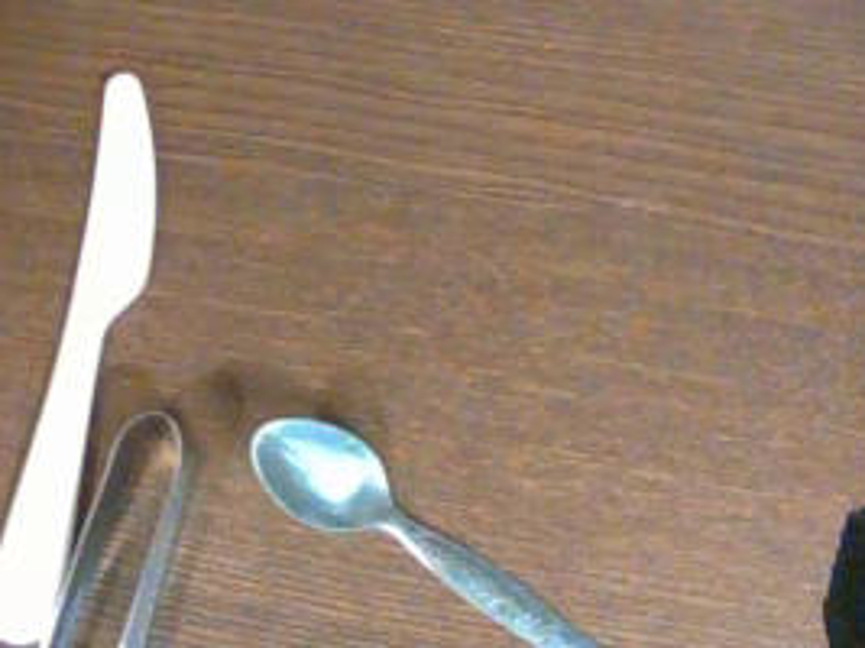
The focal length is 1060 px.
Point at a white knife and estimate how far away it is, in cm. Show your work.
Location: (111, 280)
Edge pixels: (17, 642), (145, 106)
Span in pixels = sqrt((145 - 17)^2 + (642 - 106)^2) = 551 px
True span ≈ 16.9 cm
Depth = focal length * true span / span in pixels = 1060 * 16.9 / 551 = 32.5 cm
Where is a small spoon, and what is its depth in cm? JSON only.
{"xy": [319, 468], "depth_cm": 30.7}
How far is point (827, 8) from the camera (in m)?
0.33
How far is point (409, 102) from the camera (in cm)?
34.2
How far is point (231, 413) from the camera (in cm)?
32.0
